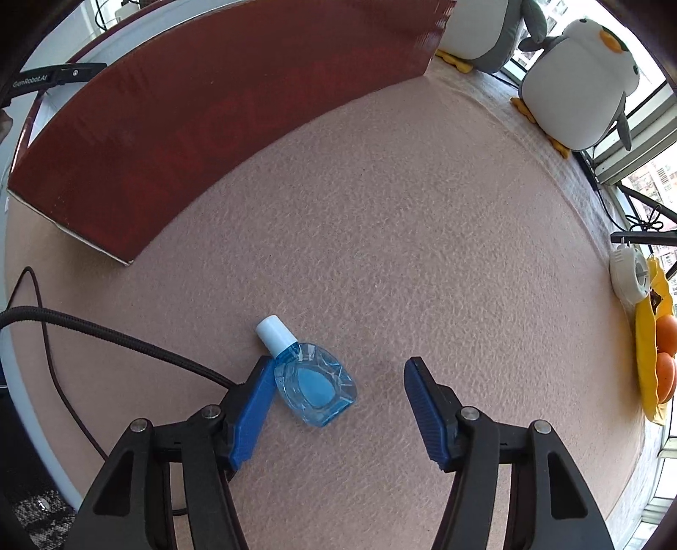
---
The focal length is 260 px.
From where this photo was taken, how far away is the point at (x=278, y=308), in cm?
13.0 cm
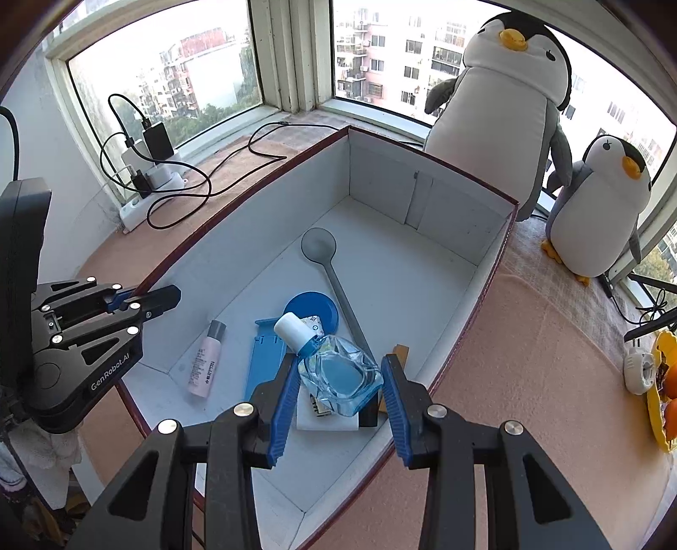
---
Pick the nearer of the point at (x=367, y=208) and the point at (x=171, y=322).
the point at (x=171, y=322)
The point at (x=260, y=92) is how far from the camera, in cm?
43.7 cm
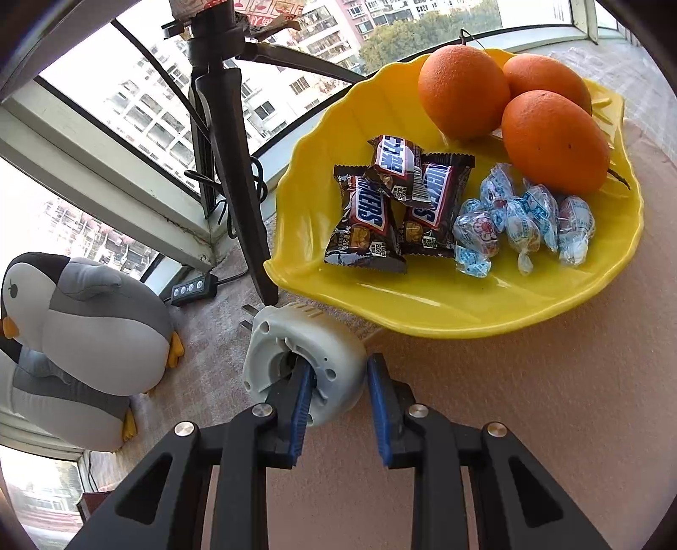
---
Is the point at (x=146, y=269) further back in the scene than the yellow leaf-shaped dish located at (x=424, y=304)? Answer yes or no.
yes
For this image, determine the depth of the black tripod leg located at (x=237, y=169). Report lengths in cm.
12.7 cm
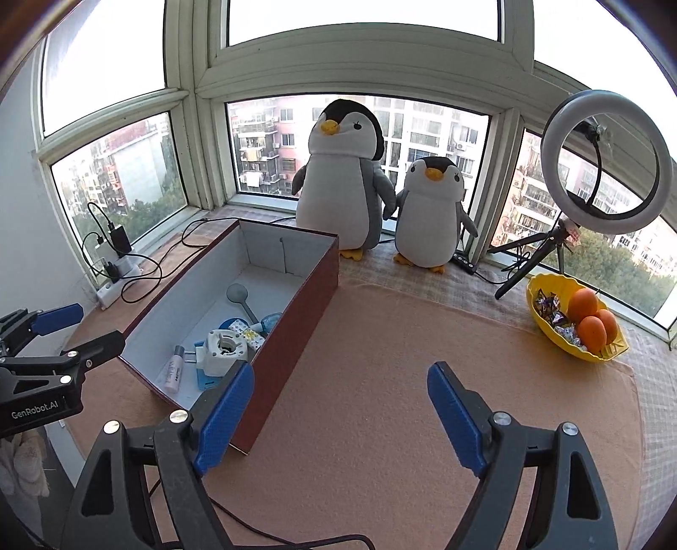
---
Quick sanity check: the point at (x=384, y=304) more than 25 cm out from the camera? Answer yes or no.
yes
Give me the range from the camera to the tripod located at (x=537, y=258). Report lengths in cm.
38.2 cm
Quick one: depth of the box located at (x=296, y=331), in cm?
31.8 cm
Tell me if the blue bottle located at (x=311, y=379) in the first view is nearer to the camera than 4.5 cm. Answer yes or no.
no
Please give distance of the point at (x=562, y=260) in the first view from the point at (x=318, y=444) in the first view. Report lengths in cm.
23.5 cm
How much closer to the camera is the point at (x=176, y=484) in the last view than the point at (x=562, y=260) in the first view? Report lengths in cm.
12.2 cm
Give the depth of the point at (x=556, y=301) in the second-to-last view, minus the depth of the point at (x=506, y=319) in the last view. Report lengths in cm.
-33.2 cm
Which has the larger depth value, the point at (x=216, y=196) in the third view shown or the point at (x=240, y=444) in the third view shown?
the point at (x=216, y=196) in the third view shown
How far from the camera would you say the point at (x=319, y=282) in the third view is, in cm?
12.3 cm
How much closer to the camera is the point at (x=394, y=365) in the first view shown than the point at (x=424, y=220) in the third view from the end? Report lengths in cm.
14.6 cm
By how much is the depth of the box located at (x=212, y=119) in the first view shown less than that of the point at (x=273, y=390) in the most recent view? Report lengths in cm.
19.2 cm
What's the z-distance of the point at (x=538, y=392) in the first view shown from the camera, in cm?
13.8 cm
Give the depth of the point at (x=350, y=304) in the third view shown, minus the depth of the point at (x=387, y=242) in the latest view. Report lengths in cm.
-45.5 cm
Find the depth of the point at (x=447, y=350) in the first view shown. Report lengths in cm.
13.6 cm
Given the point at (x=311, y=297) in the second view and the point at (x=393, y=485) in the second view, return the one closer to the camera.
the point at (x=393, y=485) in the second view
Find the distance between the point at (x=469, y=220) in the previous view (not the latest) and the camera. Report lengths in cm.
12.2 cm
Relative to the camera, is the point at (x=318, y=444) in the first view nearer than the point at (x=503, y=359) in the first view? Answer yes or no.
yes
